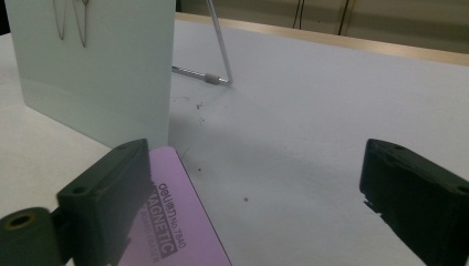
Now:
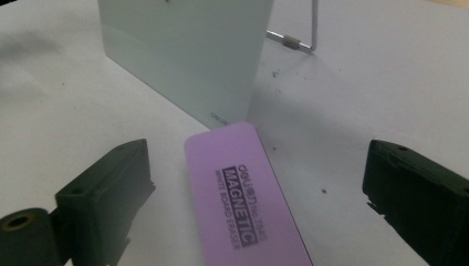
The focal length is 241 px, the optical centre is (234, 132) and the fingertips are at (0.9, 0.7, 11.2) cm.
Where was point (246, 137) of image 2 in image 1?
[166, 159]
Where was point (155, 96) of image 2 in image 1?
[80, 138]
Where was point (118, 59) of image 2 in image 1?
[40, 107]
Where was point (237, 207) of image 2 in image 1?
[157, 223]
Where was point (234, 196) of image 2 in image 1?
[154, 212]
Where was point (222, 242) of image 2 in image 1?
[142, 258]
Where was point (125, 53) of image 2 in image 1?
[46, 101]
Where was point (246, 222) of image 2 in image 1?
[165, 234]
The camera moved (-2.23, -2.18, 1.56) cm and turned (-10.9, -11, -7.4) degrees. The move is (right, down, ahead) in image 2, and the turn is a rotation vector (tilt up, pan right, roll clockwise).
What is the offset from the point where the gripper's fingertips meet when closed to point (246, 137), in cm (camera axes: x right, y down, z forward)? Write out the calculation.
Same point in image 1: (166, 159)
Lens distortion: small
Without the rotation = (166, 159) rotated by (10.9, 11, 7.4) degrees = (214, 107)
Shift in x = 214 - 246 = -32 px
Pixels from centre = 214 - 234 = -20 px
Depth = (focal length * move right - pixels from centre * move ahead) / shift = (241 * (-2.23) - (-20) * 1.56) / (-32) = (-537.43 - (-31.2)) / (-32) = -506.23 / (-32) = 15.8 cm
Right of the camera = (x - centre x) * depth / focal length = (246 - 234) * 15.8 / 241 = 0.8 cm
Down from the camera = (y - centre y) * depth / focal length = (137 - 132) * 15.8 / 241 = 0.3 cm
From the fingertips = (right, down, depth) - fingertips = (0.8, 0.3, 15.8) - (0.9, 0.7, 11.2) = (-0.1, -0.4, 4.6) cm
Between the fingers? no
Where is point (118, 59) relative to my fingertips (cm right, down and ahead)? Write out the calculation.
Same point in image 1: (40, 107)
Lens distortion: small
Without the rotation = (40, 107) rotated by (10.9, 11, 7.4) degrees = (107, 45)
Shift in y = 45 - 59 = -14 px
Pixels from centre = 45 - 132 = -87 px
Depth = (focal length * move down - pixels from centre * move ahead) / shift = (241 * (-2.18) - (-87) * 1.56) / (-14) = (-525.38 - (-135.72)) / (-14) = -389.66 / (-14) = 27.8 cm
Right of the camera = (x - centre x) * depth / focal length = (118 - 234) * 27.8 / 241 = -13.4 cm
Down from the camera = (y - centre y) * depth / focal length = (59 - 132) * 27.8 / 241 = -8.4 cm
From the fingertips = (right, down, depth) - fingertips = (-13.4, -8.4, 27.8) - (0.9, 0.7, 11.2) = (-14.3, -9.1, 16.6) cm
Between the fingers? no
